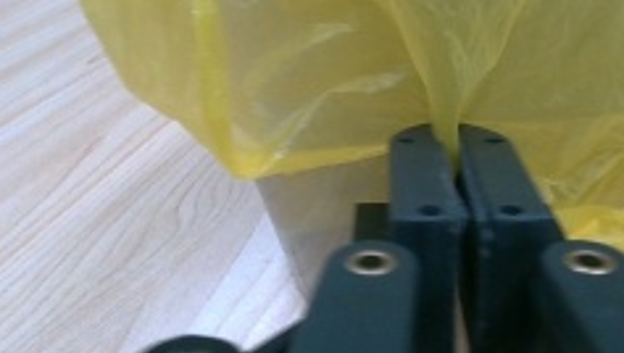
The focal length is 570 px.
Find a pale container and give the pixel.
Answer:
[304, 227]

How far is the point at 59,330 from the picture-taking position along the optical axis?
227mm

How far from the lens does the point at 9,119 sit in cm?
32.6

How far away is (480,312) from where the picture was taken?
8.2cm

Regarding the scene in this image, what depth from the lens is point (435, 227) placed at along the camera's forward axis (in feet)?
0.262

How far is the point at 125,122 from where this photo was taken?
31.1cm

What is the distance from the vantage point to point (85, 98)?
0.330 metres

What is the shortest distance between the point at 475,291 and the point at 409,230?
0.014 meters

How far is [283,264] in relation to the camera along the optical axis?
0.230 metres

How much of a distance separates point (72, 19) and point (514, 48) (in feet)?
1.182

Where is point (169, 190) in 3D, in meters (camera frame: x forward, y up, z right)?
(0.270, -0.006, -0.062)

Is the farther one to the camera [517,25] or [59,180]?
[59,180]

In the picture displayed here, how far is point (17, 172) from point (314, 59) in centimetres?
23.2

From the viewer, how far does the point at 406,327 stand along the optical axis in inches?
2.47

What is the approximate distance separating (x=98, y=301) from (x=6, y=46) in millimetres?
224

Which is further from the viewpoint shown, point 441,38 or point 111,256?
point 111,256

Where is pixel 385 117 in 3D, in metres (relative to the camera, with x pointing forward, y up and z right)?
(0.117, 0.012, 0.016)

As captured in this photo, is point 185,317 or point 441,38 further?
point 185,317
